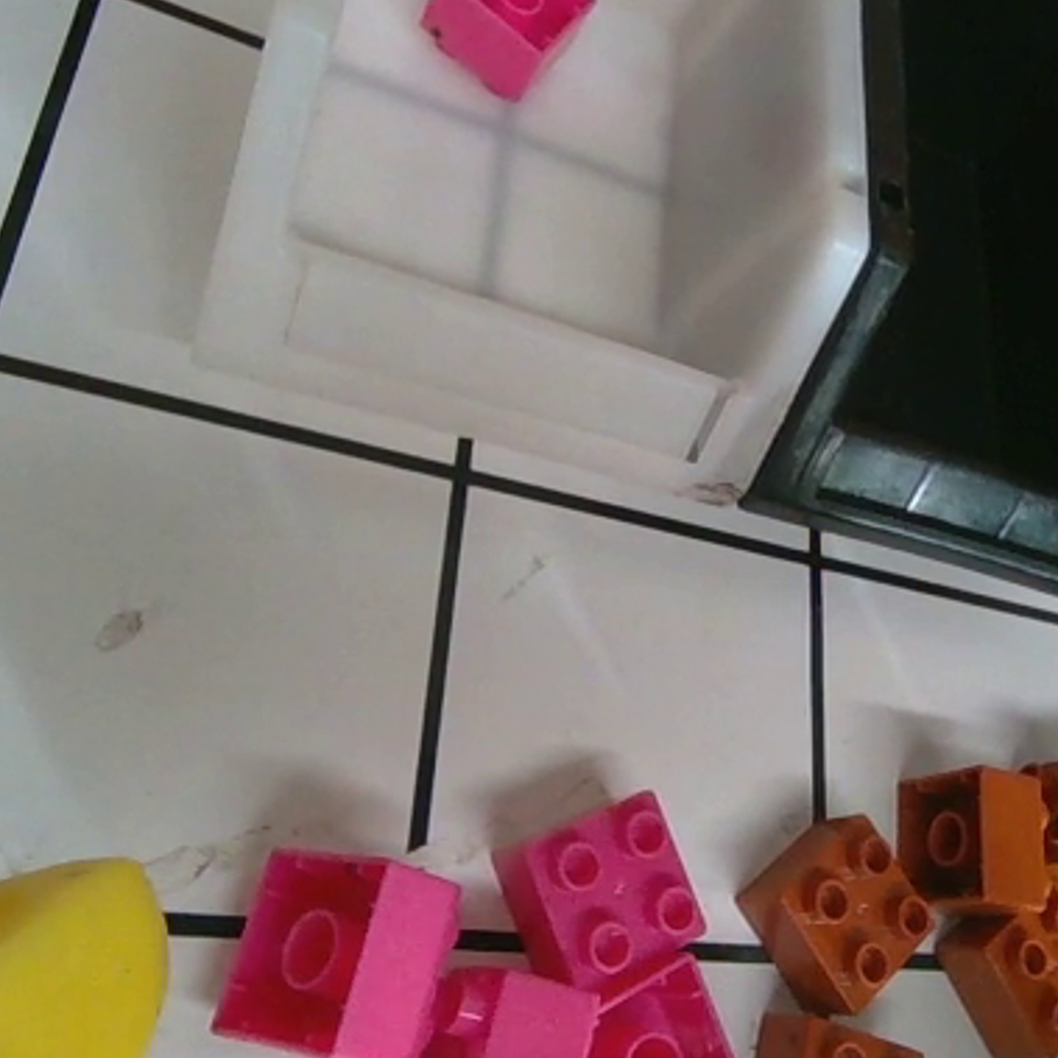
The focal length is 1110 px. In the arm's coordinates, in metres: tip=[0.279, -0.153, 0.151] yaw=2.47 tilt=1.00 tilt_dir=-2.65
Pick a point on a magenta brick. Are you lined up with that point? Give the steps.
Magenta brick: at (347, 936)
Going straight down, the gripper lands at: (352, 954)
Error right in the image ≈ 0.000 m
Error up in the image ≈ 0.003 m
Image right, in the arm's axes = (cos(yaw), sin(yaw)) = (cos(2.47), sin(2.47)) = (-0.783, 0.622)
Image up, in the arm's axes = (-sin(yaw), cos(yaw)) = (-0.622, -0.783)
Move = error right × image right + error up × image up = 0.000 × (-0.783, 0.622) + 0.003 × (-0.622, -0.783) = (-0.002, -0.002) m
New position = tip + move = (0.279, -0.153) + (-0.002, -0.002) = (0.277, -0.155) m
Length of the move = √((-0.002)² + (-0.002)²) = 0.003 m
Lined up (within 0.02 m)? 0.003 < 0.02, so yes
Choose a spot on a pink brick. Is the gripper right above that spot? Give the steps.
Pink brick: at (601, 897)
Going straight down, the gripper lands at: (352, 954)
Error right in the image ≈ 0.051 m
Error up in the image ≈ 0.013 m
Image right, in the arm's axes = (cos(yaw), sin(yaw)) = (cos(2.47), sin(2.47)) = (-0.783, 0.622)
Image up, in the arm's axes = (-sin(yaw), cos(yaw)) = (-0.622, -0.783)
Move = error right × image right + error up × image up = 0.051 × (-0.783, 0.622) + 0.013 × (-0.622, -0.783) = (-0.048, 0.022) m
New position = tip + move = (0.279, -0.153) + (-0.048, 0.022) = (0.231, -0.131) m
Length of the move = √((-0.048)² + 0.022²) = 0.053 m
Lined up (within 0.02 m)? 0.053 ≥ 0.02, so no
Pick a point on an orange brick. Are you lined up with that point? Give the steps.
Orange brick: at (838, 917)
Going straight down, the gripper lands at: (352, 954)
Error right in the image ≈ 0.107 m
Error up in the image ≈ 0.011 m
Image right, in the arm's axes = (cos(yaw), sin(yaw)) = (cos(2.47), sin(2.47)) = (-0.783, 0.622)
Image up, in the arm's axes = (-sin(yaw), cos(yaw)) = (-0.622, -0.783)
Move = error right × image right + error up × image up = 0.107 × (-0.783, 0.622) + 0.011 × (-0.622, -0.783) = (-0.091, 0.058) m
New position = tip + move = (0.279, -0.153) + (-0.091, 0.058) = (0.188, -0.095) m
Length of the move = √((-0.091)² + 0.058²) = 0.108 m
Lined up (within 0.02 m)? 0.108 ≥ 0.02, so no
